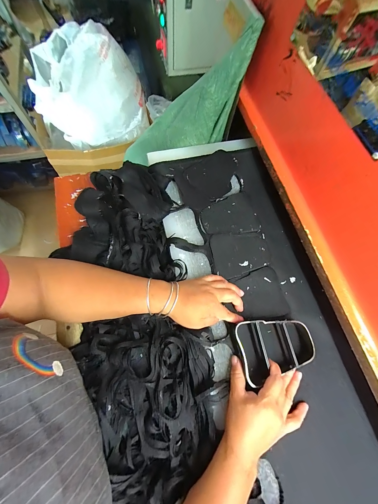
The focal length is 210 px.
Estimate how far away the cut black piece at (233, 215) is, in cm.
46.4
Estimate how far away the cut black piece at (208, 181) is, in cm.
49.0
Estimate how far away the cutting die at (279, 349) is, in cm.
36.0
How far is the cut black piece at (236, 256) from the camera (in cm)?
43.8
